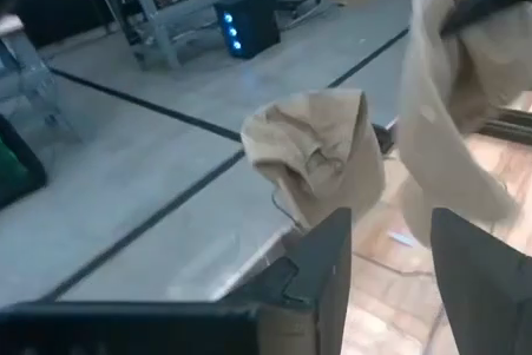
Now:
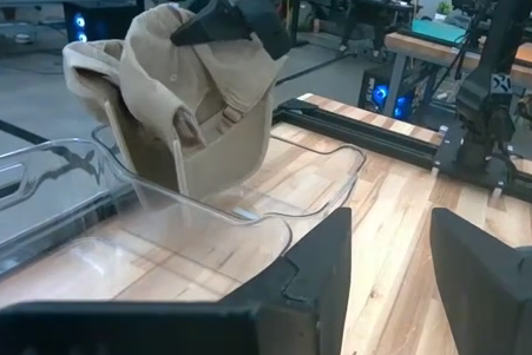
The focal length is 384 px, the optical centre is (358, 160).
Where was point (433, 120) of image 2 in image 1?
out of view
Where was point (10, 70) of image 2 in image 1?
[191, 72]
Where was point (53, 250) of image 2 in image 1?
hidden
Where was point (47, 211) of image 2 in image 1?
[255, 256]
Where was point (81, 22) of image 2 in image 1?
[230, 18]
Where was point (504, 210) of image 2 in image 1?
out of view
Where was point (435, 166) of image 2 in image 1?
out of view
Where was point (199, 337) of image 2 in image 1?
on the gripper
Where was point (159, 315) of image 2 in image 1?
on the gripper
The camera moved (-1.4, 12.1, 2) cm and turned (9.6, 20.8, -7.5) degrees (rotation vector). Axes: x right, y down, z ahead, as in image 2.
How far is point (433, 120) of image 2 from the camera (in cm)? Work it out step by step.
Match in image 1: out of view, so can't triangulate
Depth by eye ~ 244.3 cm
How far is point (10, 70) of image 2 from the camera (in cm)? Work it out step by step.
Match in image 1: (191, 72)
Lens distortion: too large to triangulate
Depth by eye ~ 256.6 cm
